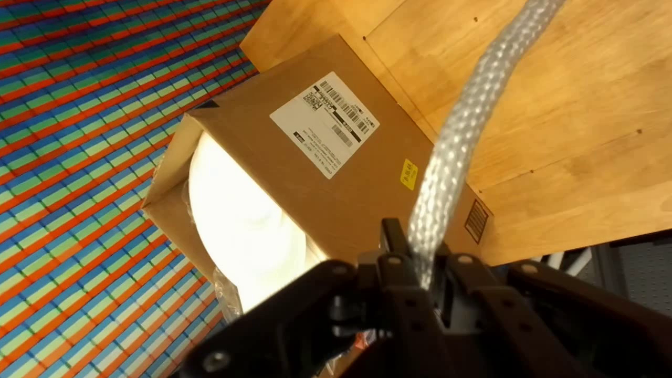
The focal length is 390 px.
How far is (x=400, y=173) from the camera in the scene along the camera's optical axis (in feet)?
1.770

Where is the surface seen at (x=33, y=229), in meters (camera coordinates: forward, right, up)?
(0.665, -0.524, -0.067)

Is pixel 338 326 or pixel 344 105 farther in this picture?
pixel 344 105

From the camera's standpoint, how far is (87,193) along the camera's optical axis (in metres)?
0.730

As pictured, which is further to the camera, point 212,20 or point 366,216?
point 212,20

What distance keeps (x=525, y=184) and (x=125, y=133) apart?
765 millimetres

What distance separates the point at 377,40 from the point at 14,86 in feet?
2.165

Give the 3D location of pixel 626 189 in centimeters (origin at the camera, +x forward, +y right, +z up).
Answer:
(51.8, 38.8, 0.2)

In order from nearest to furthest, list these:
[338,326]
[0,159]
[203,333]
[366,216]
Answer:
[338,326]
[366,216]
[0,159]
[203,333]

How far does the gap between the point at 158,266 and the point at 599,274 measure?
3.677ft

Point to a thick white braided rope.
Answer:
(457,137)

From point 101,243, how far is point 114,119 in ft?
0.842

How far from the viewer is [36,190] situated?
68.1 centimetres

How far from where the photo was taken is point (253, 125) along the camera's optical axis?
0.429m

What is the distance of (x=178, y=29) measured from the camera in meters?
0.941

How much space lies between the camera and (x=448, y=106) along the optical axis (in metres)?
0.579

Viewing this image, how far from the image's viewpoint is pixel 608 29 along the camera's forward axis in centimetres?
43.4

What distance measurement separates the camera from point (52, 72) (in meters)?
0.745
